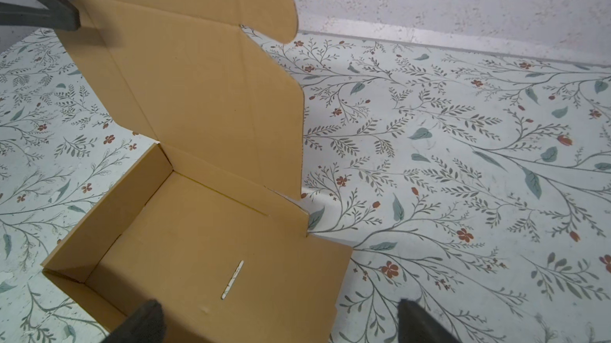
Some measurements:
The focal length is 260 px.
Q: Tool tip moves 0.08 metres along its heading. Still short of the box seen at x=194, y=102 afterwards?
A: yep
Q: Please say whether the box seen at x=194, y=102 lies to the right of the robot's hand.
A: nope
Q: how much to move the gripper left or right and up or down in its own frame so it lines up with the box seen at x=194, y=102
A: left 0.067 metres / up 0.042 metres
